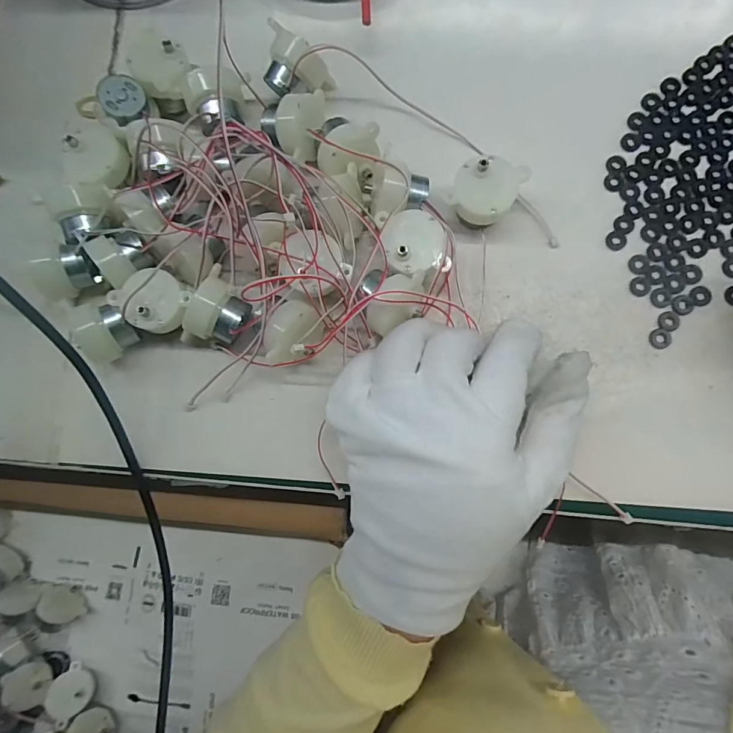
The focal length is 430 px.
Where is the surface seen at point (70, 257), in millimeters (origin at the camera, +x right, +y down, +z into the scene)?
(-157, -57, 229)

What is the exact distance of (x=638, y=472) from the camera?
0.216 meters

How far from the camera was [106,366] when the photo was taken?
0.238 m

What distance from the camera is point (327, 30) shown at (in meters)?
0.261

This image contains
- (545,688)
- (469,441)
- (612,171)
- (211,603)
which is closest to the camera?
(469,441)

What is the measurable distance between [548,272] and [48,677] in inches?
18.96

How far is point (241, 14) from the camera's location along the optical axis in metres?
0.266

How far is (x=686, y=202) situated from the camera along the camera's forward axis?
0.235 meters

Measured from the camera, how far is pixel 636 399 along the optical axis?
8.77 inches

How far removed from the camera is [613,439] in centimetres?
21.8

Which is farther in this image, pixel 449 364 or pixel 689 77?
pixel 689 77

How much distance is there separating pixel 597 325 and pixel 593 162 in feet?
0.305

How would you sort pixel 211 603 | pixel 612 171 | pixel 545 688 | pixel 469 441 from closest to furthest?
1. pixel 469 441
2. pixel 545 688
3. pixel 612 171
4. pixel 211 603

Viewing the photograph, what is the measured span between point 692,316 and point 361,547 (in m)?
0.207

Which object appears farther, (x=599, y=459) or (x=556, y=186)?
(x=556, y=186)

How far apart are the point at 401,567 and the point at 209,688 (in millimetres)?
284

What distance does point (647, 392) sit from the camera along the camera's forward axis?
223mm

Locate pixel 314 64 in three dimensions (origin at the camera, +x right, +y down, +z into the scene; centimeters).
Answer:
(-2.8, -16.4, 23.7)

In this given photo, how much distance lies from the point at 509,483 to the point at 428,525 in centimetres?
3.8

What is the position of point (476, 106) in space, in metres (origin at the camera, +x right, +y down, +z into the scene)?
(0.064, -0.152, 0.255)

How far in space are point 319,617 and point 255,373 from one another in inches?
5.11

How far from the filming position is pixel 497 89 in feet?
0.836
